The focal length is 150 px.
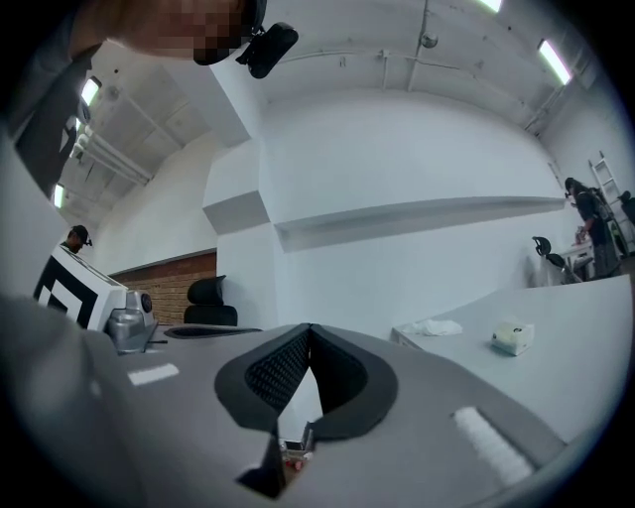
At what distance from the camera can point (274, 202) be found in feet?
3.062

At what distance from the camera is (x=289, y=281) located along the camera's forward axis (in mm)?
968

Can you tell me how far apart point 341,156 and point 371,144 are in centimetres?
27.1

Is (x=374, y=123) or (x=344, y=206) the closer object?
(x=344, y=206)

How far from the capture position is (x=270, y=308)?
753 millimetres

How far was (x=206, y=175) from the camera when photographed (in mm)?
1198

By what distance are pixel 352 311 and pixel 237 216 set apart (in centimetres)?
91.3

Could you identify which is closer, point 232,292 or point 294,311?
point 232,292

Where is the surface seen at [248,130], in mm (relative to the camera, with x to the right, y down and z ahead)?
(-475, -855, 843)

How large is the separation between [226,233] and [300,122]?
3.827ft

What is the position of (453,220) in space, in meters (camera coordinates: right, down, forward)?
(1.064, -0.232, 0.902)

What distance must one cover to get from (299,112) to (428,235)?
1601 millimetres

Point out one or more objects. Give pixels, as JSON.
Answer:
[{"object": "tissue box", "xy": [513, 337]}]

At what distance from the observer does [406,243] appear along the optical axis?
3.021 ft

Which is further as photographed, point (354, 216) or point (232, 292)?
point (354, 216)

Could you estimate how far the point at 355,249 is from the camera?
958 mm

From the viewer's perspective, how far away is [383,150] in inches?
36.75

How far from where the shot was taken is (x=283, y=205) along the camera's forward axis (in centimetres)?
92.1
